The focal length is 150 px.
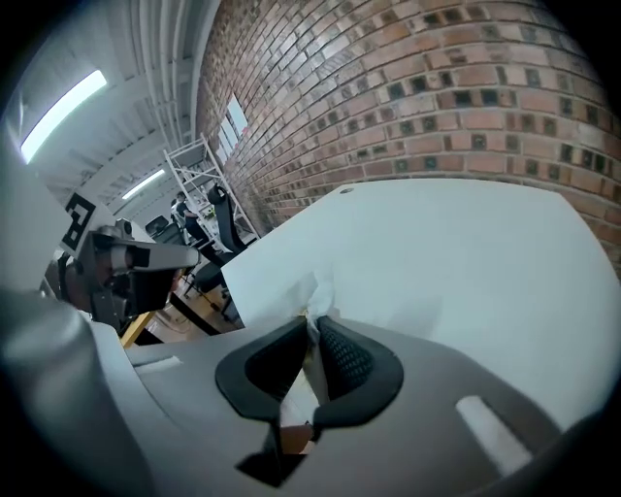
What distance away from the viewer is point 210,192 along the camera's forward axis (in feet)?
3.848

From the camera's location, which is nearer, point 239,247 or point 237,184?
point 239,247

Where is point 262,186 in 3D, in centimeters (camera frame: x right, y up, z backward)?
(-45.0, 52.1, -123.7)

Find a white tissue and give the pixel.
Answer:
(317,291)

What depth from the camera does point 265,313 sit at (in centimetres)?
19.8

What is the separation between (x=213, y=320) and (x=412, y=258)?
1857 millimetres

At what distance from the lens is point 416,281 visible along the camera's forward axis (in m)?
0.149

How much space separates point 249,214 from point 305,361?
2217mm

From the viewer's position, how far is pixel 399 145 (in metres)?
0.381

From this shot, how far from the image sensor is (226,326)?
119.7 centimetres

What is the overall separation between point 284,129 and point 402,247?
0.826 m

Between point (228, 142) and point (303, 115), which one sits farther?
point (228, 142)

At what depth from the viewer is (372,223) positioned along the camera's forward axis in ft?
0.944

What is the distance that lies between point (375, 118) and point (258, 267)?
0.580 metres

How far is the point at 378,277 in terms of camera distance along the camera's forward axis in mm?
179

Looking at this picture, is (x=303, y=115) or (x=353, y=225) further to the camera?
(x=303, y=115)

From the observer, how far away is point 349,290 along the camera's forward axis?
0.181 metres

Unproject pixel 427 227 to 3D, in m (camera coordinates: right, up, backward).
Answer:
(0.200, 0.028, -0.213)
